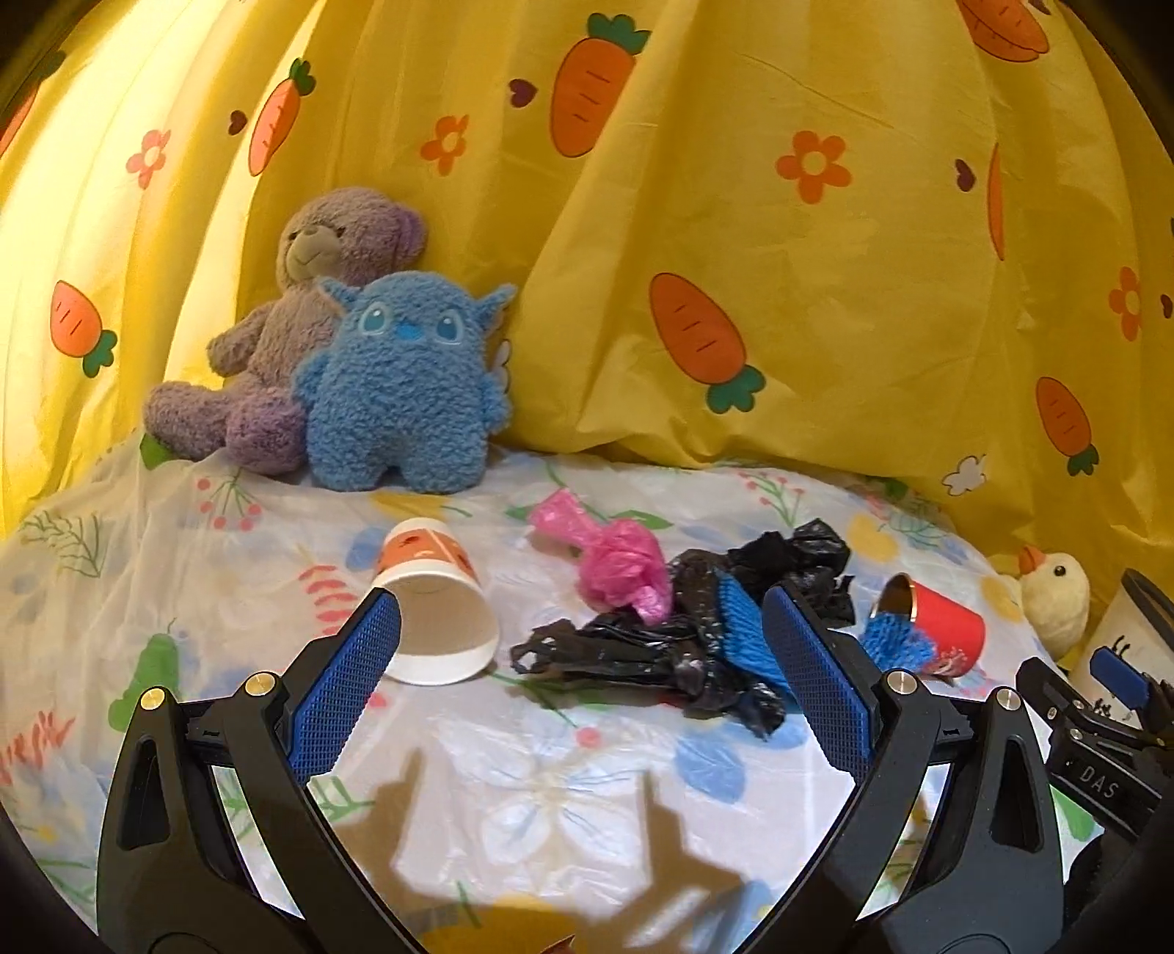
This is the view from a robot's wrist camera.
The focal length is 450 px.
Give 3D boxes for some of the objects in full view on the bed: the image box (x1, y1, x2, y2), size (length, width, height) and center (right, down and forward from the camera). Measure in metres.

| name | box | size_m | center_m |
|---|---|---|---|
| black plastic bag | [511, 550, 785, 738] | [0.132, 0.121, 0.045] | [0.029, 0.090, 0.228] |

